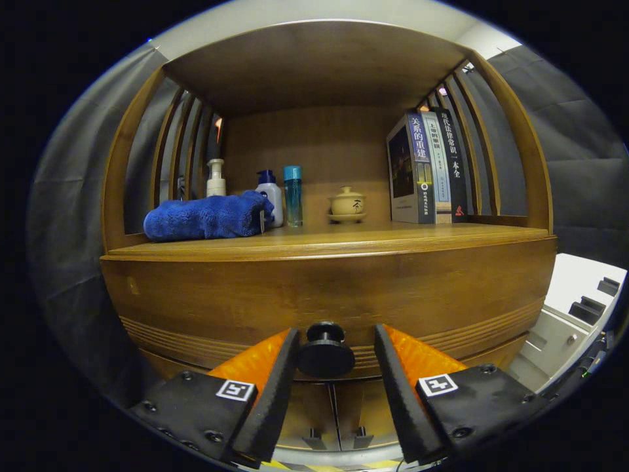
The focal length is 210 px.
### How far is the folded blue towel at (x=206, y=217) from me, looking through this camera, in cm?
approximately 24cm

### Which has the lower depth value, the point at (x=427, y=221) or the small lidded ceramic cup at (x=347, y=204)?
the point at (x=427, y=221)

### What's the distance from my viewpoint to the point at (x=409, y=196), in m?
approximately 0.37m

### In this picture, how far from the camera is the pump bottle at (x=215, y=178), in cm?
approximately 44cm

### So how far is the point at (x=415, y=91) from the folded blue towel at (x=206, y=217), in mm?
approximately 578mm

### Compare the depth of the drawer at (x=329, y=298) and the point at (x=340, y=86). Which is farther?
the point at (x=340, y=86)

